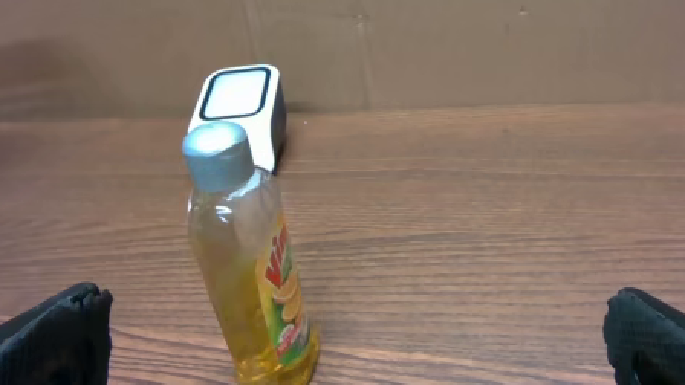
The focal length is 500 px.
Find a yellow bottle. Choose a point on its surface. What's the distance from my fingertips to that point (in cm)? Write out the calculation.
Where the fingertips would meet: pixel (369, 311), depth ~ 9.5 cm
Yellow bottle: pixel (237, 223), depth ~ 23.8 cm
Forward = object depth - fingertip depth = 23.8 - 9.5 = 14.3 cm
Right of the fingertips ~ -6.4 cm
Down from the fingertips ~ 1.1 cm
Straight-line distance = sqrt(forward**2 + right**2 + down**2) = sqrt(14.3**2 + (-6.4)**2 + 1.1**2) = 15.7 cm
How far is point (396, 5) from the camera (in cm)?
59.3
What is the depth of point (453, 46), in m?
0.60
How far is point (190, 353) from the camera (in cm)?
32.6
